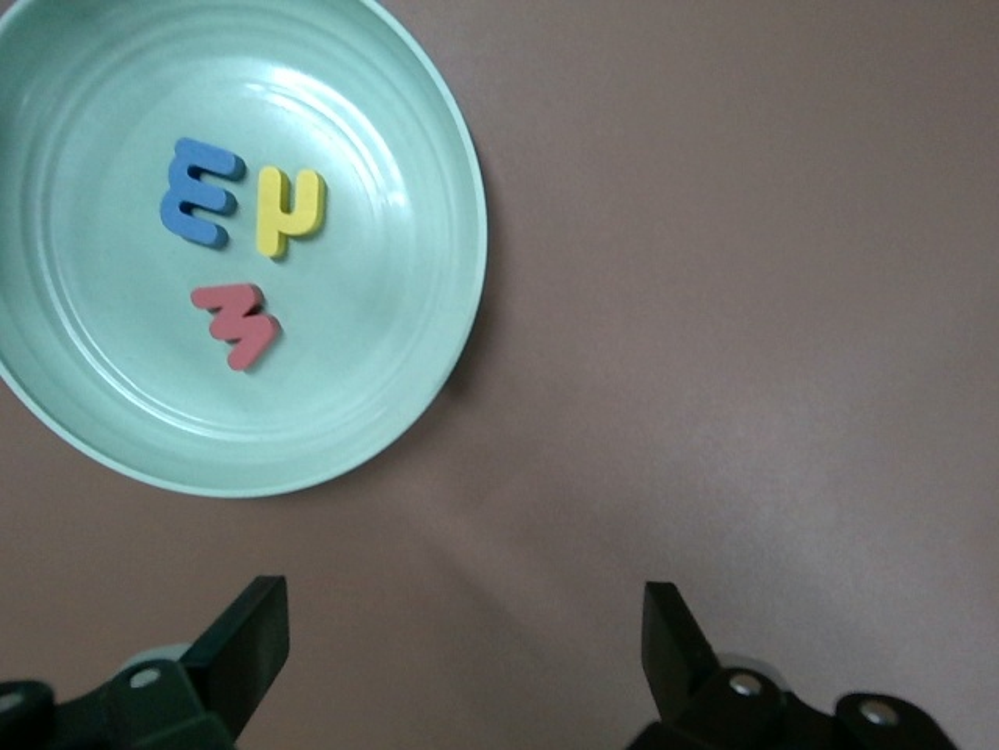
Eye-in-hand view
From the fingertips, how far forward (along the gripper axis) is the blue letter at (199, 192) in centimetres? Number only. 8.0
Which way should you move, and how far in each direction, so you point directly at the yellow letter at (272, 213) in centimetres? left 8.0; up 12.1
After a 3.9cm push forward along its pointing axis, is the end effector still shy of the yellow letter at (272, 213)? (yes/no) yes
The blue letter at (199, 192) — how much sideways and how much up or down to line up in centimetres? left 10.8; up 12.9
